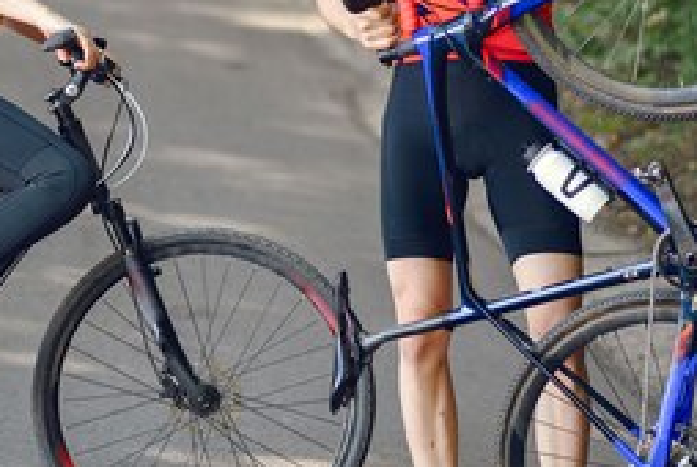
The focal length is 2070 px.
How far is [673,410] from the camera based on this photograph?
4664mm

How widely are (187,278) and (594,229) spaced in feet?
10.8

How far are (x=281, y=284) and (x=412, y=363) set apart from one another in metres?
0.37

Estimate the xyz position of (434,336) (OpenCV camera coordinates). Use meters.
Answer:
(0.21, 0.25, 5.02)

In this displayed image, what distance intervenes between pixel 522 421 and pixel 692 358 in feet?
1.37

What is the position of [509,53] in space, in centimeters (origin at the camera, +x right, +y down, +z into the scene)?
(36, -41, 472)

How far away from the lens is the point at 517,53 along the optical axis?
4.72 m

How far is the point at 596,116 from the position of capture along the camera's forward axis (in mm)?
9123

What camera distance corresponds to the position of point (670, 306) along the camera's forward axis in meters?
4.59

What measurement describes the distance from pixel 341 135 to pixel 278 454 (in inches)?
151

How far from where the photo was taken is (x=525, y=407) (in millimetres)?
4762

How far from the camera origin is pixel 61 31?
15.4 ft

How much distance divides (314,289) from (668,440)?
35.6 inches

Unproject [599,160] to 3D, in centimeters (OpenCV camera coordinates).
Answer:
(55, -16, 461)

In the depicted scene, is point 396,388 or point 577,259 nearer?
point 577,259

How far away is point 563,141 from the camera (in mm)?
4670

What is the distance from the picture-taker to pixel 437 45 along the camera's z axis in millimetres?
4673

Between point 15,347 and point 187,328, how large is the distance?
749mm

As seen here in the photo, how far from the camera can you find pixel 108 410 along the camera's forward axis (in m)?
5.95
